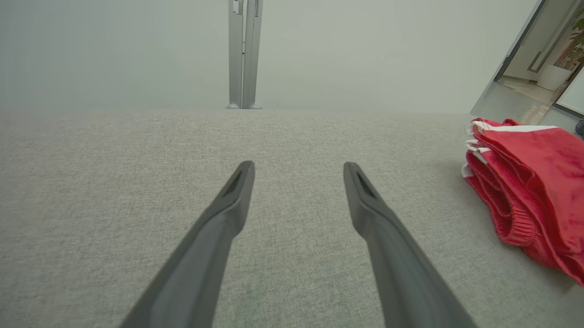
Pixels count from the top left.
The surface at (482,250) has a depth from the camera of 183 millimetres.
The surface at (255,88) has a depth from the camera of 628 millimetres.
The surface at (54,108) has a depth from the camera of 514 millimetres.
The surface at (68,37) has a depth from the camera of 444 millimetres.
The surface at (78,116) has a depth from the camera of 256 millimetres.
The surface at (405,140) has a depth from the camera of 325 millimetres.
